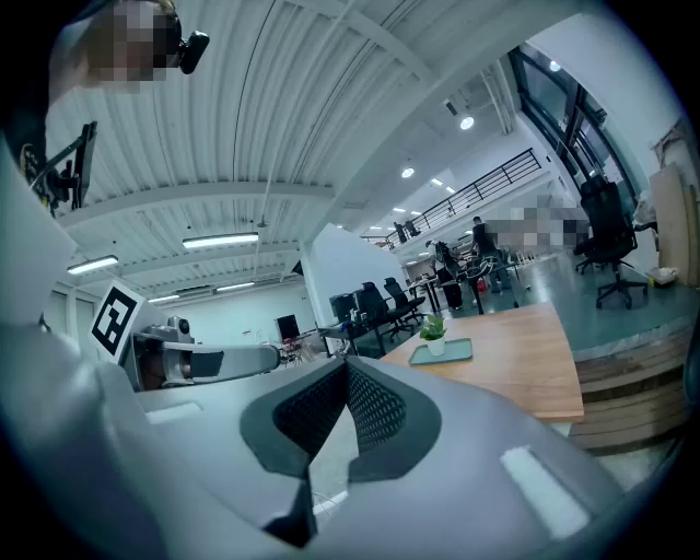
Along the optical axis, what's the offset from the spot at pixel column 211, row 377 to the spot at pixel column 439, row 340? Approx. 0.68 m
Depth-wise, how much farther is the spot at pixel column 286, row 245 than the spot at pixel column 321, row 186? Approx. 1.46 m
Is it the spot at pixel column 212, row 378 or the spot at pixel column 271, row 246 that's farther from the camera? The spot at pixel column 271, row 246
the depth at the spot at pixel column 281, row 191? Approx. 1.90 m
Give the 3D distance separating the spot at pixel column 281, row 191 and the spot at pixel column 439, row 340. Approx. 2.26 m
